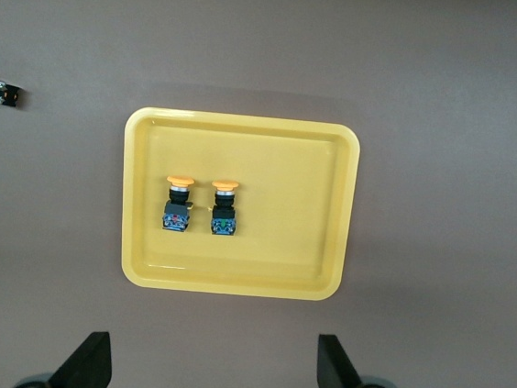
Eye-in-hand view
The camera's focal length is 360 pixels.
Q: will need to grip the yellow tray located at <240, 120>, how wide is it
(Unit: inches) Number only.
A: 13.1
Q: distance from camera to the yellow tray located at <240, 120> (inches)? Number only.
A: 19.8
